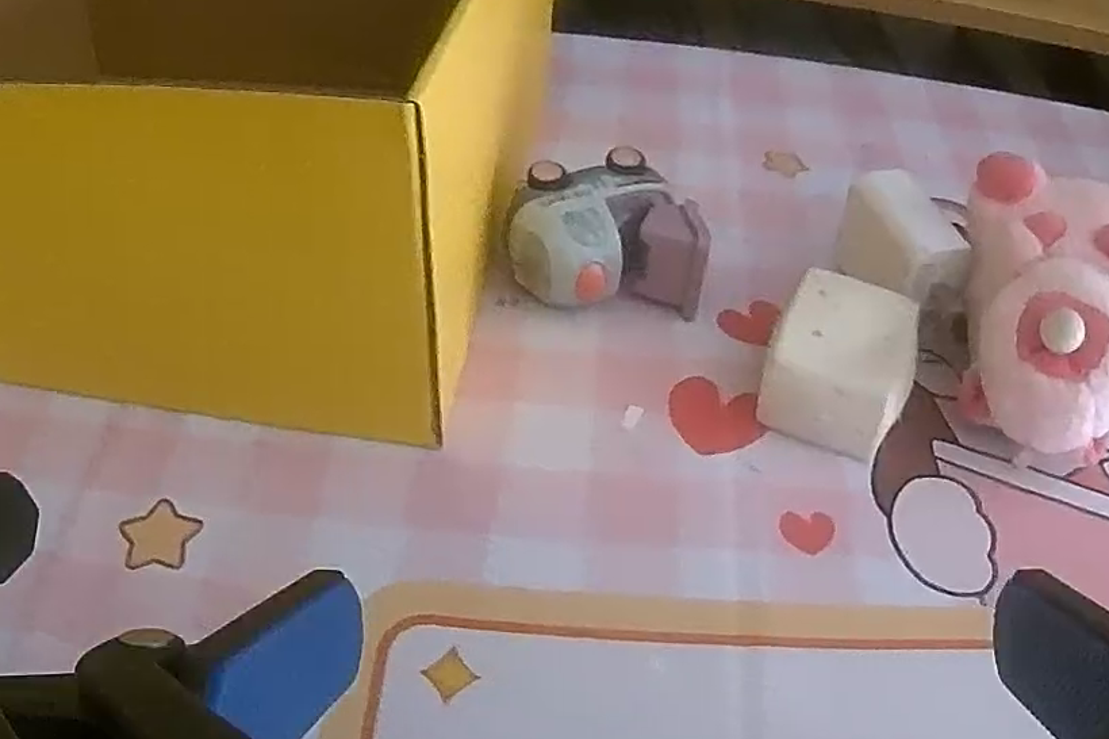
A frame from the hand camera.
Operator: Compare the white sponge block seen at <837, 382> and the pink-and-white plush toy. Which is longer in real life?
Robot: The pink-and-white plush toy
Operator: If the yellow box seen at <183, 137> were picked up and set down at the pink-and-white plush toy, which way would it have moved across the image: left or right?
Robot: Right
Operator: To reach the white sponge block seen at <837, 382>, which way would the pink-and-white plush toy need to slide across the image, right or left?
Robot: Left
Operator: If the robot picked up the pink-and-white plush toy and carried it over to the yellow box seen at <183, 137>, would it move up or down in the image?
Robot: Up
